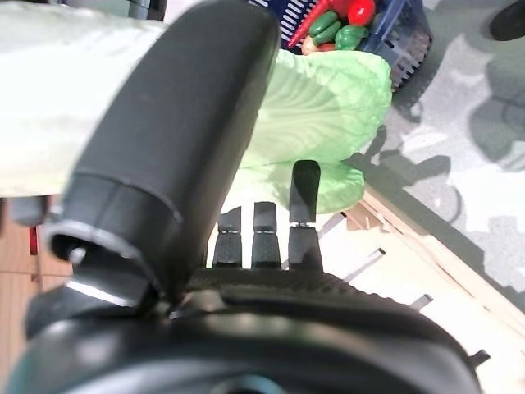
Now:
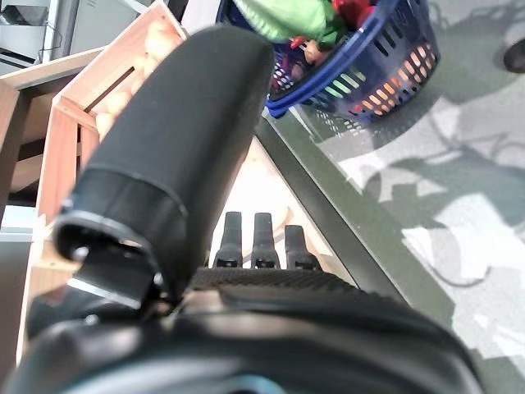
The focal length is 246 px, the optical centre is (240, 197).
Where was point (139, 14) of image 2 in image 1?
hidden
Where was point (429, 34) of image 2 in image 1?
[424, 21]
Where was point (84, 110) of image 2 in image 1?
hidden
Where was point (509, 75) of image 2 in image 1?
[497, 43]
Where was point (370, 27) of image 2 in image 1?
[382, 31]
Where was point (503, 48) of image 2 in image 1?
[487, 21]
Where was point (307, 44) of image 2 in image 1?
[305, 42]
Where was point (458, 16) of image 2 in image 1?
out of view
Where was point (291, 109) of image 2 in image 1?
hidden
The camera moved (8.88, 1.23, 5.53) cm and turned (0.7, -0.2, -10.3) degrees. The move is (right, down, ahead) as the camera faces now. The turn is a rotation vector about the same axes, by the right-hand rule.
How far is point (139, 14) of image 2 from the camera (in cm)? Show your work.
Same point in image 1: hidden, so can't triangulate
Depth ≈ 148.5 cm
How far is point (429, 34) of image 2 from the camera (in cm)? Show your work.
Same point in image 1: (424, 21)
Lens distortion: small
Corrected for the turn = (424, 21) rotated by (-0.7, 0.2, 10.3) degrees = (452, 60)
Parallax in y = 60 − 34 = 26 px
Pixels from centre = 60 − 197 = -137 px
Depth = (focal length × move down − pixels from centre × move ahead) / parallax = (246 × 1.23 − (-137) × 5.53) / 26 = (302.58 − (-757.61)) / 26 = 1060.19 / 26 = 40.8 cm
